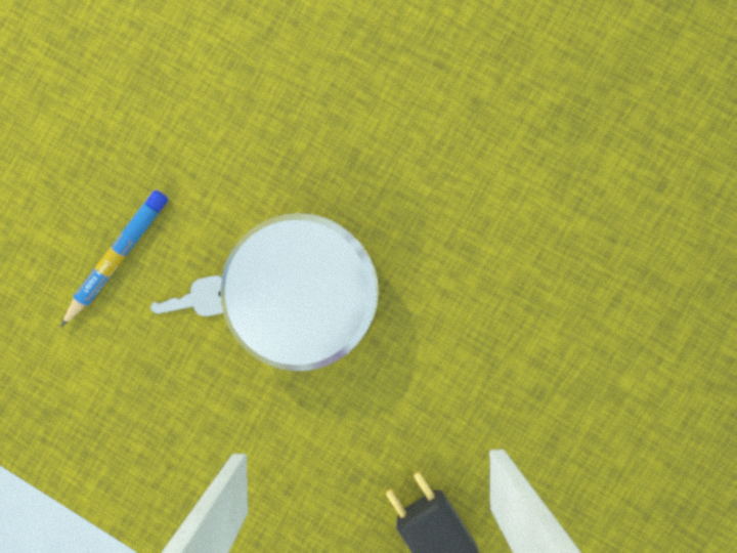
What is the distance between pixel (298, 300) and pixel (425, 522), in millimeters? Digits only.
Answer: 141
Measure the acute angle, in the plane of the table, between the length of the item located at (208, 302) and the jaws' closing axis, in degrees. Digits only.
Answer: 11
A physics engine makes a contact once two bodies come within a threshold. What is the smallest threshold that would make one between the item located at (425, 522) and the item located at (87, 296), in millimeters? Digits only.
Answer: 210
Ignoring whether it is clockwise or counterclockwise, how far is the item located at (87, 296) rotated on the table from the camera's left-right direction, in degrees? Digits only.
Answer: 52
